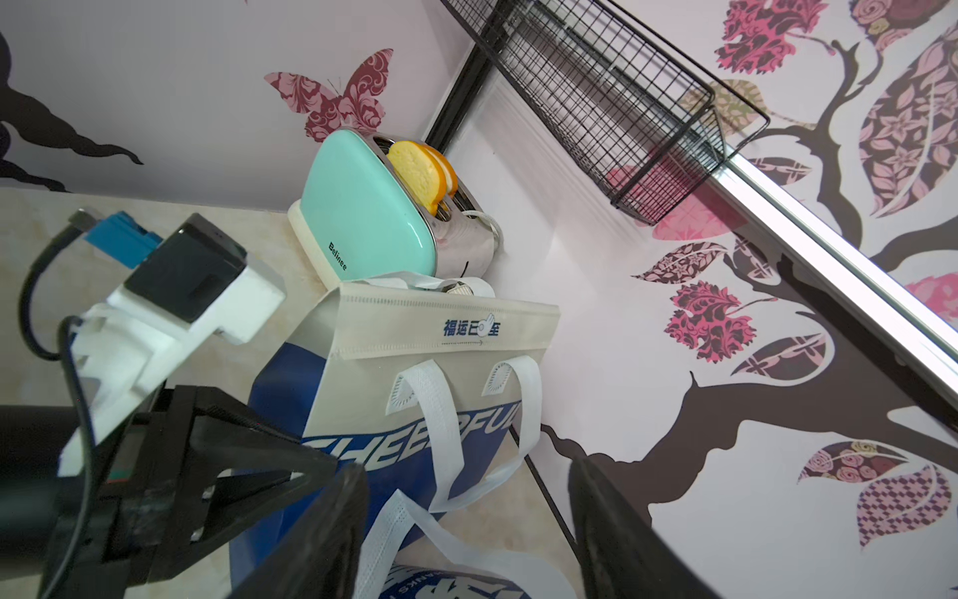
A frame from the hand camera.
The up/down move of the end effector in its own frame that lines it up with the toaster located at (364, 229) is 0.042 metres down.
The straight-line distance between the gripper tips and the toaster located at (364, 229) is 0.378 metres.
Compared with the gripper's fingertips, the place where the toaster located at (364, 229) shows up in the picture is higher.
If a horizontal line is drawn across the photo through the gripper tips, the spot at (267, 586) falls below it.
